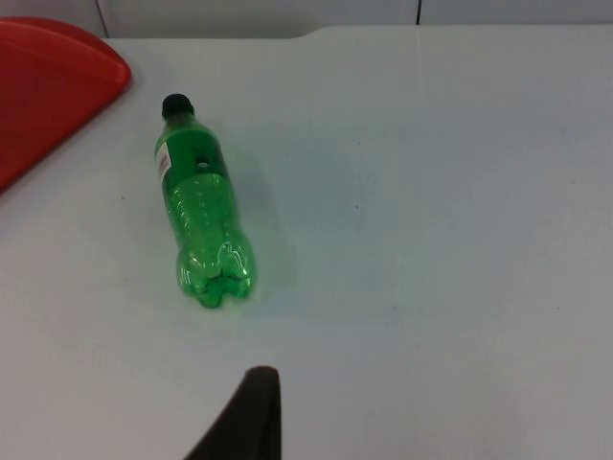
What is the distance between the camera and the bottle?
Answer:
Depth: 433mm.
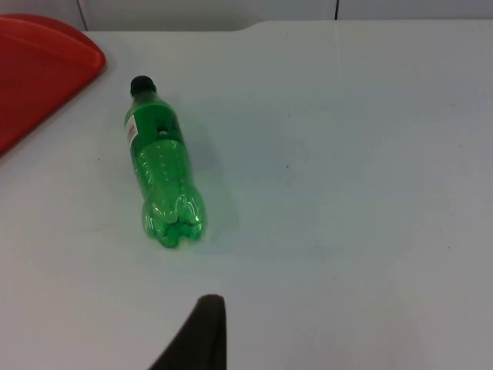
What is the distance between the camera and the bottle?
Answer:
Depth: 433mm.
